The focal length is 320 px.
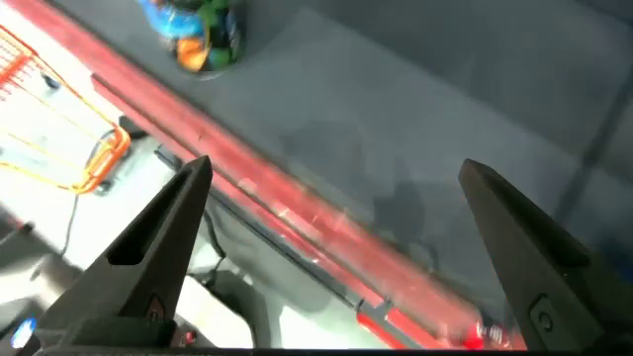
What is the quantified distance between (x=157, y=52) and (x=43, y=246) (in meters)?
0.285

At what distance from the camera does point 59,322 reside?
63mm

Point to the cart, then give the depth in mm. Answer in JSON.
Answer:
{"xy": [68, 148], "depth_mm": 1368}

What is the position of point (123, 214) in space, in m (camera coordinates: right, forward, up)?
(-0.806, 1.357, -0.147)

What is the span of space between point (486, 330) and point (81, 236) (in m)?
1.513

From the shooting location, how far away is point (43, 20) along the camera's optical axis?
312 millimetres

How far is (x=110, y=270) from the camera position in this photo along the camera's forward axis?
2.92 inches

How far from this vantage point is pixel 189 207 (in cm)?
10.1

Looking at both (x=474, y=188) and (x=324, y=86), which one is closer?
(x=474, y=188)

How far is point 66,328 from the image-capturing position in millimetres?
62

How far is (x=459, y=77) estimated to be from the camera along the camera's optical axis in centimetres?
29.6

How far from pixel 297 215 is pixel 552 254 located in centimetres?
20.7

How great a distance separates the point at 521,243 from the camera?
0.087 m

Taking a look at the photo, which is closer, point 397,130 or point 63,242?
point 397,130

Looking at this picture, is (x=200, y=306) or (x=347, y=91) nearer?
(x=347, y=91)

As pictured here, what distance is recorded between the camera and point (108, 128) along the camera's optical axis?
4.601ft

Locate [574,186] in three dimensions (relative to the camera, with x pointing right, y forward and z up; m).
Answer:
(0.209, 0.263, -0.006)

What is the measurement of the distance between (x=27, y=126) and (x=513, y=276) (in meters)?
1.793
